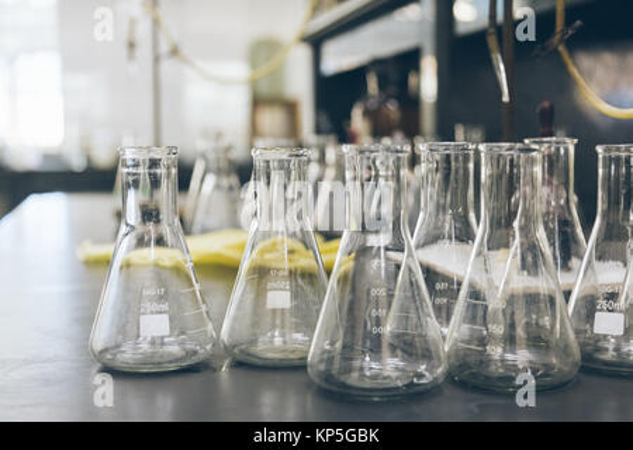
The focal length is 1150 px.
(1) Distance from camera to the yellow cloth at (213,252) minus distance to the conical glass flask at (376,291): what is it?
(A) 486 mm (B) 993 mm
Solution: (A)
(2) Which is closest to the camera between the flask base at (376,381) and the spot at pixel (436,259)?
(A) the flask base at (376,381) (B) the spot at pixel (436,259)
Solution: (A)
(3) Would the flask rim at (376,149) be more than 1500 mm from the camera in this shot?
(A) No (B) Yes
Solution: (A)
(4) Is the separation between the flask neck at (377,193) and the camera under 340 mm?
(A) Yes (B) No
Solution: (B)
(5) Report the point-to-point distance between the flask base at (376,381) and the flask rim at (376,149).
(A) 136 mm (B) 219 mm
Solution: (A)
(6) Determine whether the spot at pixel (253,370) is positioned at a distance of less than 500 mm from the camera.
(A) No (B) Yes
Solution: (A)
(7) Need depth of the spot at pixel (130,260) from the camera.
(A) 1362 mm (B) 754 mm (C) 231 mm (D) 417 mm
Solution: (B)
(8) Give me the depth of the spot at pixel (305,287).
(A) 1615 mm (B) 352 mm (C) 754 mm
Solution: (C)
